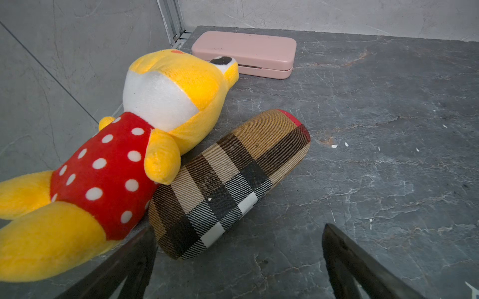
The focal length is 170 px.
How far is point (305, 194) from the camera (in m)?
0.157
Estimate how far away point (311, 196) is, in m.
0.155
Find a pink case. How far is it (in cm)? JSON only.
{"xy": [263, 54], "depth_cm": 24.1}
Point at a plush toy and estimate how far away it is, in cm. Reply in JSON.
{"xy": [75, 208], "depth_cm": 9.6}
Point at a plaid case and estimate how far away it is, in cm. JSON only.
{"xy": [218, 186], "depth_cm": 12.9}
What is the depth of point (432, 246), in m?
0.130
